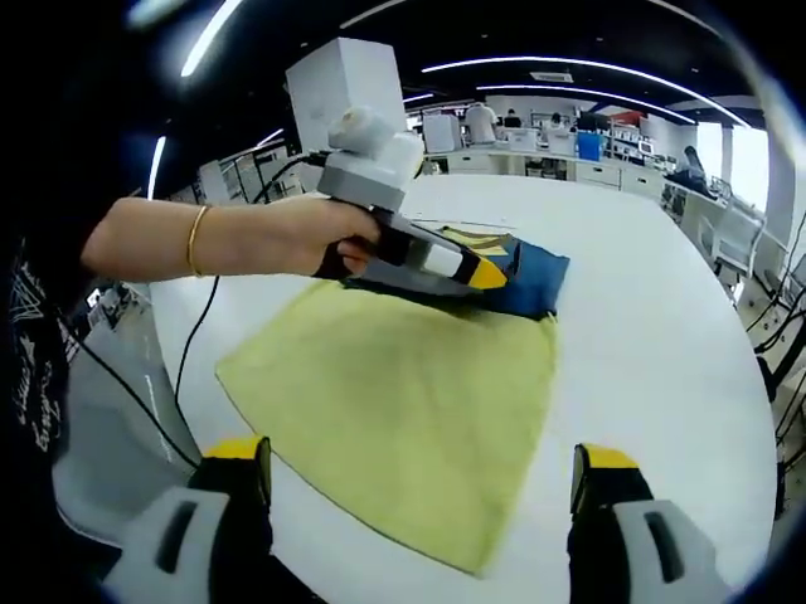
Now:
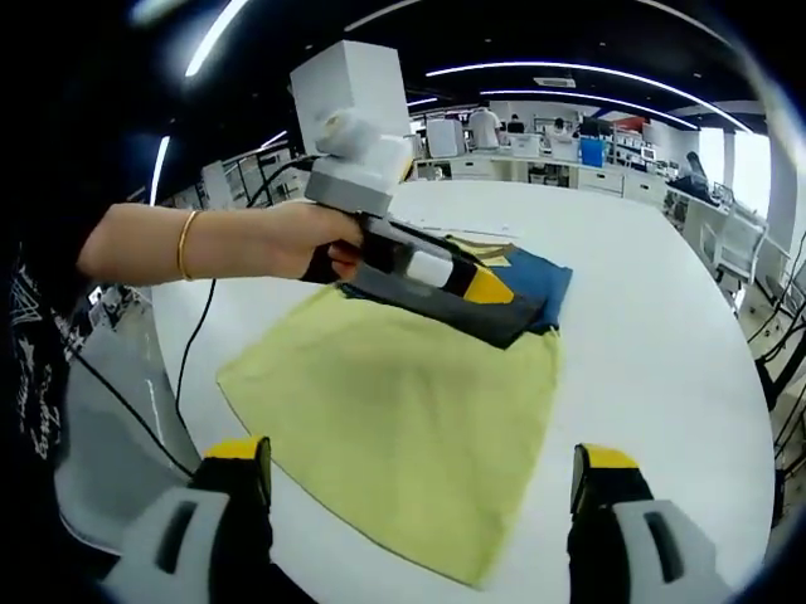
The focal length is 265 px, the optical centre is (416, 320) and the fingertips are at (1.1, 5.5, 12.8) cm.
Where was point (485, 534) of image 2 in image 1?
[486, 522]
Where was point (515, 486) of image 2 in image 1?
[516, 471]
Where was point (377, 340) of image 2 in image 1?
[377, 329]
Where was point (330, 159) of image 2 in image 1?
[344, 154]
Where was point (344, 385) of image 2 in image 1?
[345, 374]
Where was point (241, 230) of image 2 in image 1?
[254, 225]
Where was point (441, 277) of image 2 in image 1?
[451, 267]
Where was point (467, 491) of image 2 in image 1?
[468, 477]
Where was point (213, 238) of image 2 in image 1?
[225, 233]
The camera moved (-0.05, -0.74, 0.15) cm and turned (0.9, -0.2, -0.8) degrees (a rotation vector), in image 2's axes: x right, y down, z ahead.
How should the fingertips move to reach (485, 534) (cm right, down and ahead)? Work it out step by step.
Match in image 1: (486, 522)
Lens distortion: too large to triangulate
Depth by eye ≈ 12.4 cm
Right of the camera ≈ 4.4 cm
Down from the camera ≈ 13.7 cm
Offset = (right, down, depth) - fingertips = (4.4, 13.7, 12.4) - (1.1, 5.5, 12.8) = (3.3, 8.2, -0.4) cm
Between the fingers? no
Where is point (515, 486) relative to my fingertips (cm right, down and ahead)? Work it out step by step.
Match in image 1: (516, 471)
Lens distortion: too large to triangulate
Depth by eye ≈ 14.6 cm
Right of the camera ≈ 6.8 cm
Down from the camera ≈ 11.3 cm
Offset = (right, down, depth) - fingertips = (6.8, 11.3, 14.6) - (1.1, 5.5, 12.8) = (5.7, 5.8, 1.8) cm
Between the fingers? no
